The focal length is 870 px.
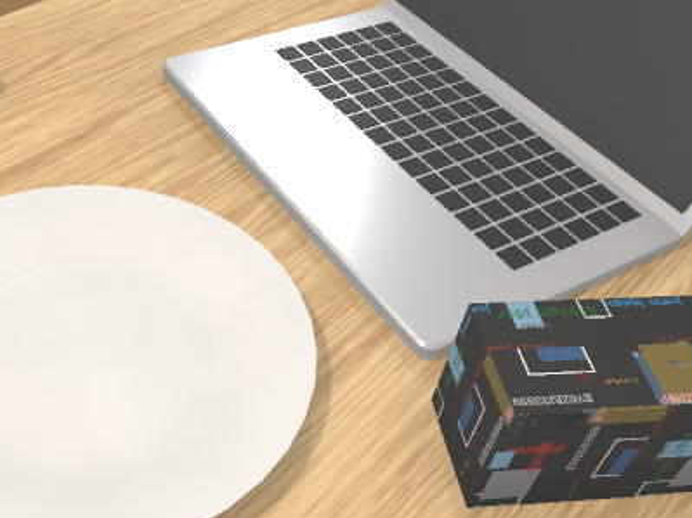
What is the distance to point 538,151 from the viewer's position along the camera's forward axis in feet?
2.018

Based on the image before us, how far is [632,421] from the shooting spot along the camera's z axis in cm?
38.5

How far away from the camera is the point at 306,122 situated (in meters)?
0.601

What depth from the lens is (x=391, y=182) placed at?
56.7 cm

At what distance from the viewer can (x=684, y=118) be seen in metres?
0.578

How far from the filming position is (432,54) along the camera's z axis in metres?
0.691

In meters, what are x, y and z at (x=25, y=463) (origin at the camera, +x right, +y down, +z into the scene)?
(-0.148, 0.095, 0.384)

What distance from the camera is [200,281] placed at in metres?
0.481

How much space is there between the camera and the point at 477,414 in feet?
1.314

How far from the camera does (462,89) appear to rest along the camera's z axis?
0.659 m
